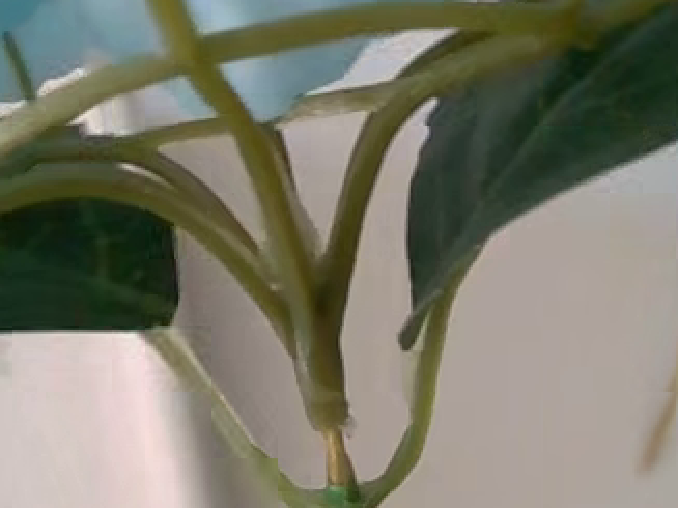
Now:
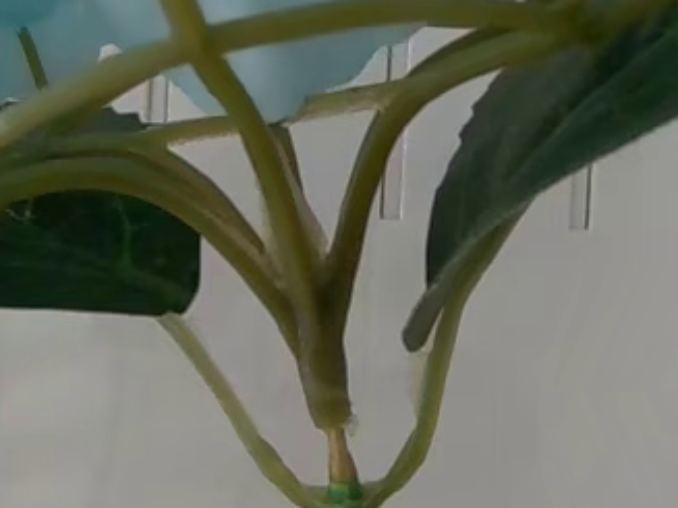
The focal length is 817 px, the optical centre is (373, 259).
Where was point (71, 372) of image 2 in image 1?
out of view
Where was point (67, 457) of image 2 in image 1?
out of view
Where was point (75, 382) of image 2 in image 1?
out of view
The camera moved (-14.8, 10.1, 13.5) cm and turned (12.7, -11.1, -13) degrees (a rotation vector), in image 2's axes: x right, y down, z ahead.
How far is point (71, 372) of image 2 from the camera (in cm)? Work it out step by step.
In image 1: out of view, so can't triangulate
Depth ≈ 21.0 cm
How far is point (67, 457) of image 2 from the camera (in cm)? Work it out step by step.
In image 1: out of view, so can't triangulate
Depth ≈ 21.0 cm
